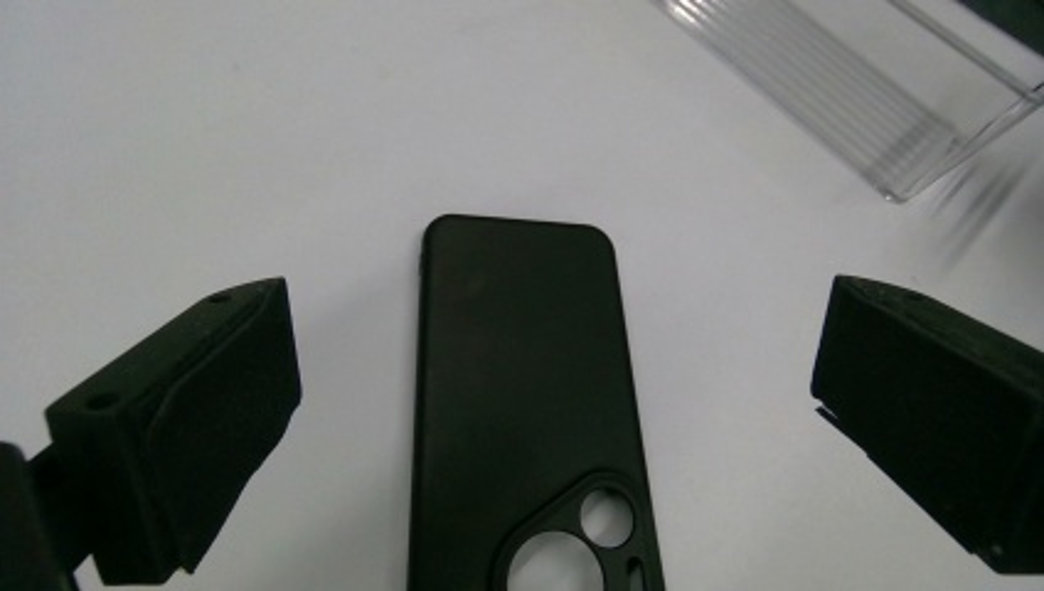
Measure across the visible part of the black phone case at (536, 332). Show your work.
Real size ≈ 11.5 cm
Opposite edges: (536, 222), (536, 533)
Size in pixels = 533 − 222 = 311 px
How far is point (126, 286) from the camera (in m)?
0.183
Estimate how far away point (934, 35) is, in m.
0.235
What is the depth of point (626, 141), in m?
0.265
